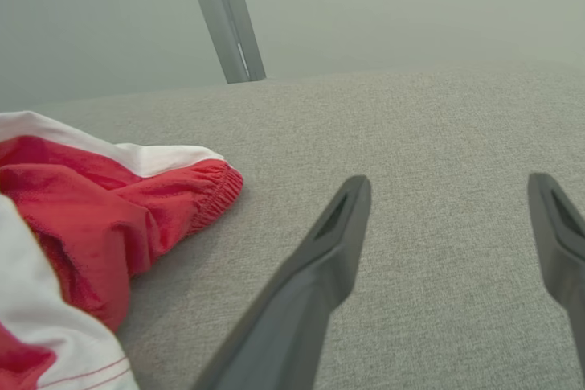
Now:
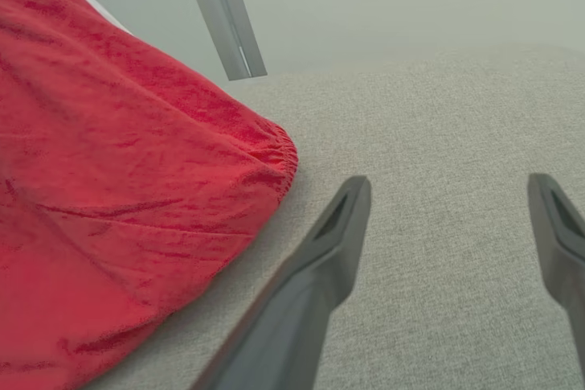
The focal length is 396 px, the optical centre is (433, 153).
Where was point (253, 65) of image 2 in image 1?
[252, 65]
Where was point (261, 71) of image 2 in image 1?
[260, 72]
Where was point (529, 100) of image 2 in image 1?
[537, 125]
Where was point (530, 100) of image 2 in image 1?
[538, 124]
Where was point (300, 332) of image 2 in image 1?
on the gripper
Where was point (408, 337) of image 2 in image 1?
out of view
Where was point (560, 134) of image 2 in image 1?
[568, 165]
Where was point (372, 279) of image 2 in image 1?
[366, 321]
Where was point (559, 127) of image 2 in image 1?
[567, 156]
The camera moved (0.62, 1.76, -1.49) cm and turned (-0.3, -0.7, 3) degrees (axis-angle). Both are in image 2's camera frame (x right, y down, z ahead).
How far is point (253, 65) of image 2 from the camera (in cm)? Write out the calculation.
Match in image 1: (252, 65)
Lens distortion: small
Corrected for the turn = (252, 65) rotated by (0.3, 0.7, -3) degrees = (253, 73)
Parallax in y = 73 - 65 = 8 px, too small to triangulate
Estimated depth ≈ 72.5 cm
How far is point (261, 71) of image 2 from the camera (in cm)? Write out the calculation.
Match in image 1: (260, 72)
Lens distortion: small
Corrected for the turn = (260, 72) rotated by (0.3, 0.7, -3) degrees = (262, 79)
Parallax in y = 79 - 71 = 8 px, too small to triangulate
Estimated depth ≈ 73.2 cm
